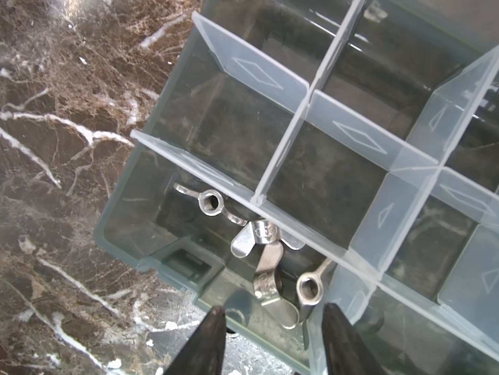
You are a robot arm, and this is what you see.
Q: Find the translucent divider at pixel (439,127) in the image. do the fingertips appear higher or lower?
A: The fingertips are lower in the image.
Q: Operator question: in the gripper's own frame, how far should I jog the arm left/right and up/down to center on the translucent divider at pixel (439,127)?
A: It's 9 cm to the right and 6 cm up.
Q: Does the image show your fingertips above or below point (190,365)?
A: In the image, the fingertips are above point (190,365).
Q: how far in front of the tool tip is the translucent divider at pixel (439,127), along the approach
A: 6 cm from the fingertips.
